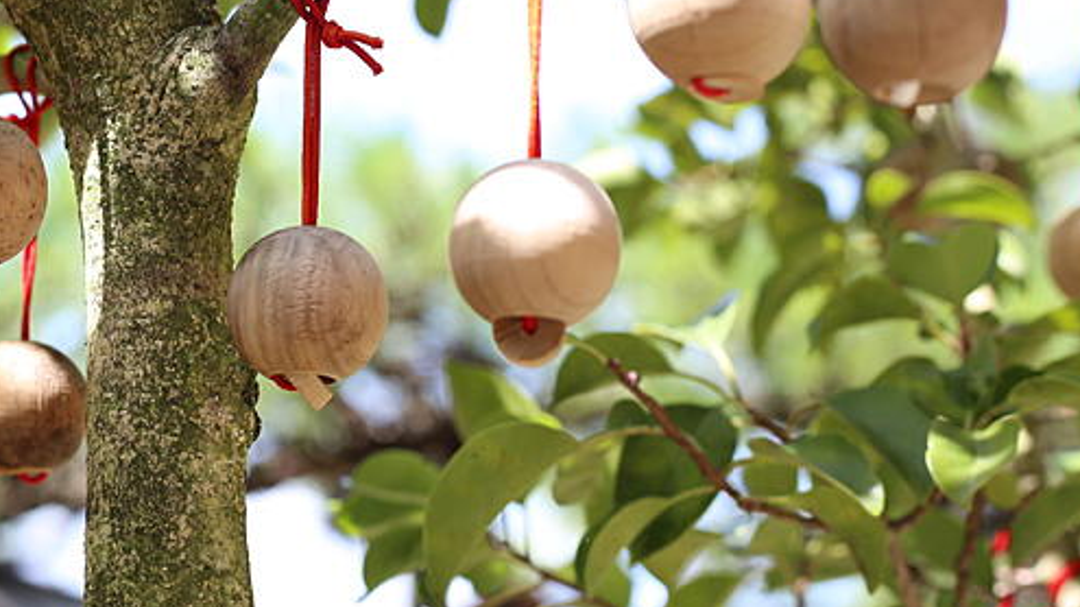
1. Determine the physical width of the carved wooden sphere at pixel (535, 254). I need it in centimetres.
4.4 cm
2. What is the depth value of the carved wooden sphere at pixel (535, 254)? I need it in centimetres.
55.2 cm
